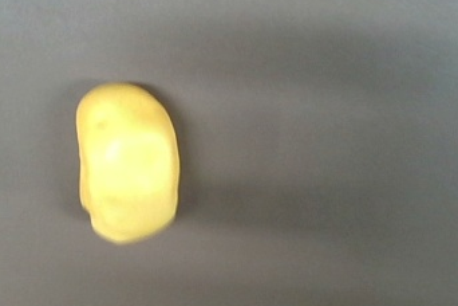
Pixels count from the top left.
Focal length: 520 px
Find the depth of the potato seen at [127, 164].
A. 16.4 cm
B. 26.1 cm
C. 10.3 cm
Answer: B.
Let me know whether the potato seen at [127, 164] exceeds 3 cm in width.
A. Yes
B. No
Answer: A.
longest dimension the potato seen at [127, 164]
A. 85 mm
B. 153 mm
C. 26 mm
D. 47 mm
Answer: A.
